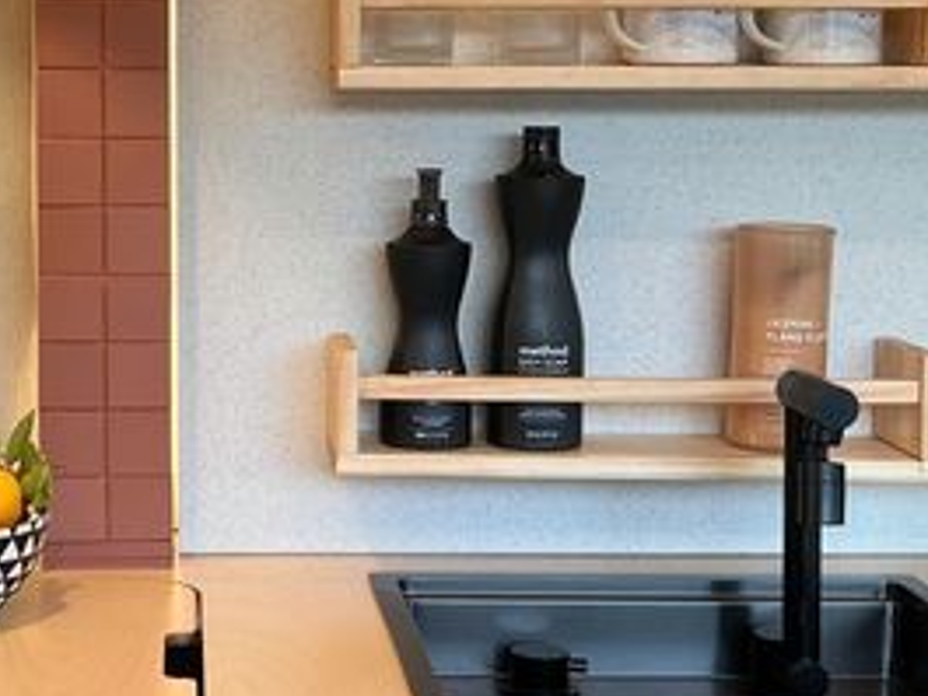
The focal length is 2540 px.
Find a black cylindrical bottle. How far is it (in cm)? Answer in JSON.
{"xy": [537, 295], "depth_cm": 181.6}
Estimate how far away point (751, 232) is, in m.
1.82
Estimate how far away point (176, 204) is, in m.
1.85
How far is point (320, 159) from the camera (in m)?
1.87
